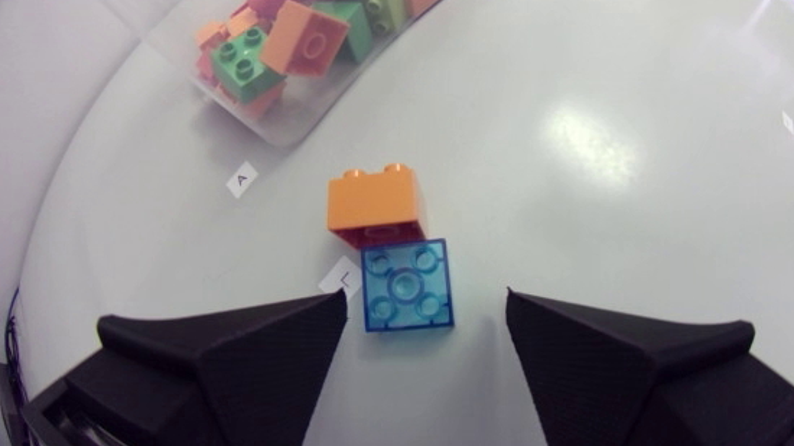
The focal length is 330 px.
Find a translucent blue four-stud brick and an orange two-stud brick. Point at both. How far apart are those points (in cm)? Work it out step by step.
Translucent blue four-stud brick: at (407, 286), depth ≈ 11.2 cm
Orange two-stud brick: at (374, 208), depth ≈ 10.9 cm
Offset across the image ≈ 2.9 cm
Depth offset = 11.2 - 10.9 = 0.3 cm
Straight-line distance = √(offset across the image² + depth offset²) = √(2.9² + 0.3²) = 2.9 cm
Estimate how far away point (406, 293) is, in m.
0.111
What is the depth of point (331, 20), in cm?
12.1
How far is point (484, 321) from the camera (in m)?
0.122
